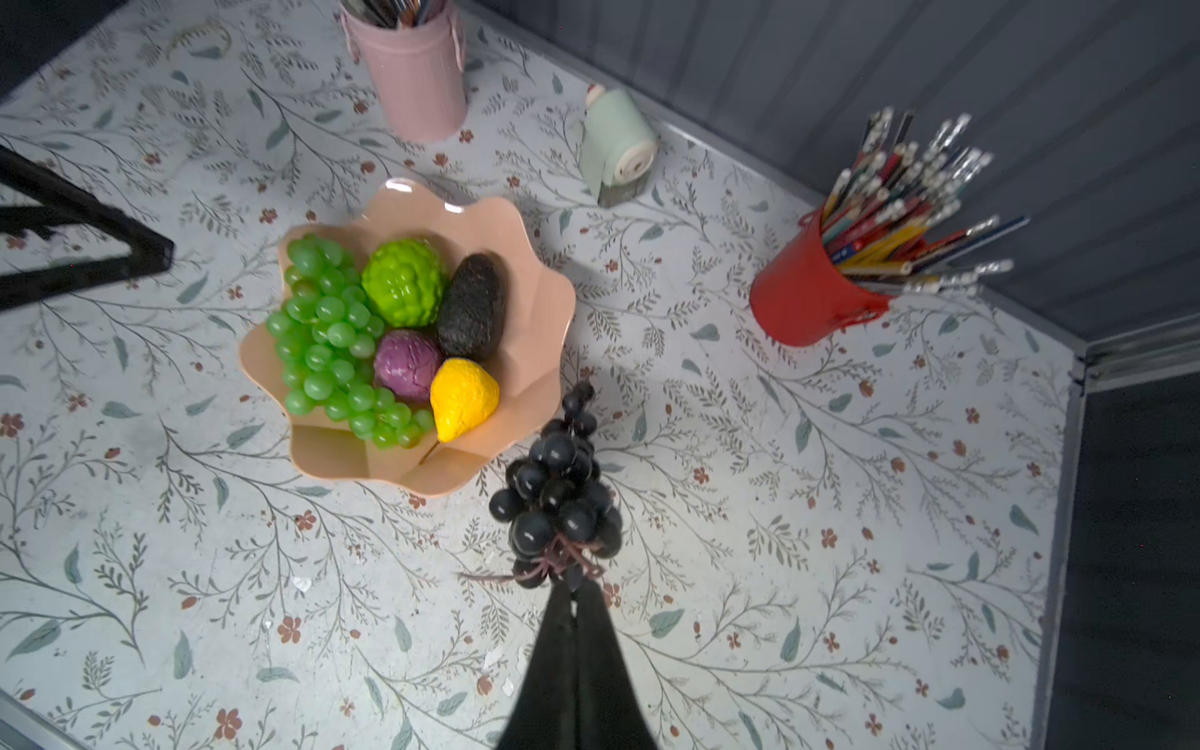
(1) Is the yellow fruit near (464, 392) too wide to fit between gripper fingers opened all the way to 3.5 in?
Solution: No
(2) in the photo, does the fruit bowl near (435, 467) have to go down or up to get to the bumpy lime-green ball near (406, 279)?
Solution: Up
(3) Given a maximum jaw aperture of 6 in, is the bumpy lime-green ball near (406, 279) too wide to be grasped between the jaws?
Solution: No
